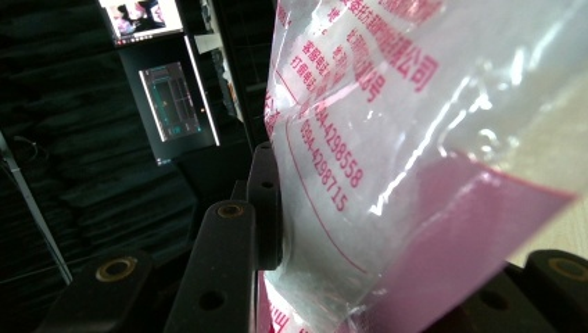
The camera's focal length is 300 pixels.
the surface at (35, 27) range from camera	1.9 m.
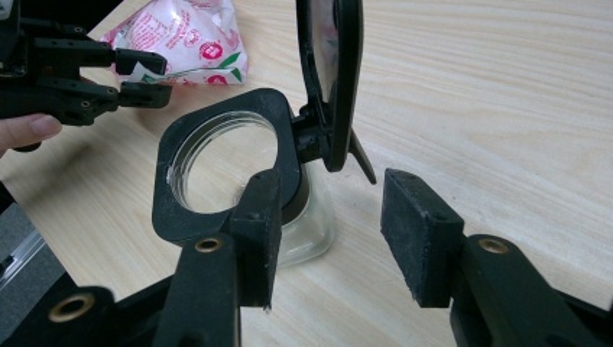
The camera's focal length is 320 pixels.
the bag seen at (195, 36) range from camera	0.3 m.
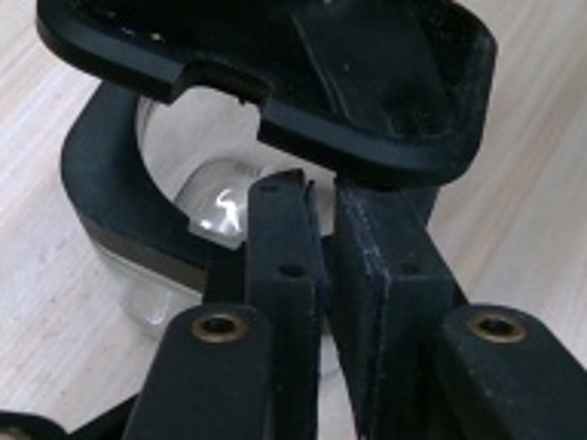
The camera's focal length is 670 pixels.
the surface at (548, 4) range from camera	0.3 m.
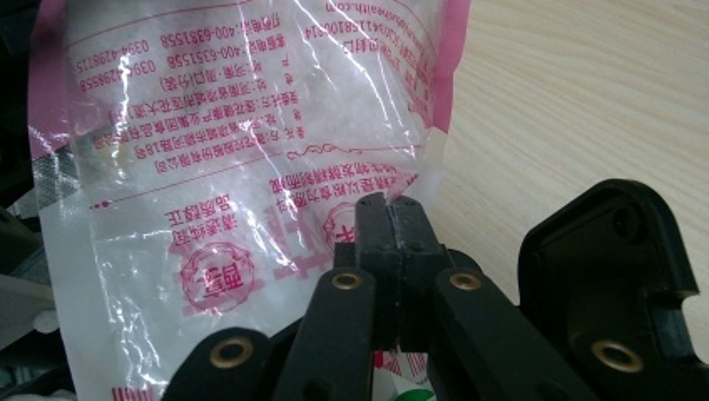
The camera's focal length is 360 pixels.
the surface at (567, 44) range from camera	0.3 m.
